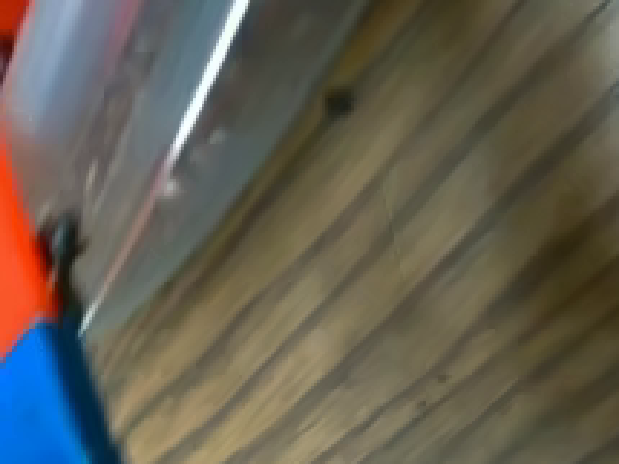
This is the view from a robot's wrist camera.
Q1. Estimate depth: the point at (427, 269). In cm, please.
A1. 14.0

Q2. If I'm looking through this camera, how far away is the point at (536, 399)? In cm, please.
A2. 13.5

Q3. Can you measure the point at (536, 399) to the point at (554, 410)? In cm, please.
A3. 0.3

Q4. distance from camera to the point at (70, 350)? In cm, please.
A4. 6.2

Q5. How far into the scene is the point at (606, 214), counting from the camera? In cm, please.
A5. 12.3

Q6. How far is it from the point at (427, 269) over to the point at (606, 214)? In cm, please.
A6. 2.7

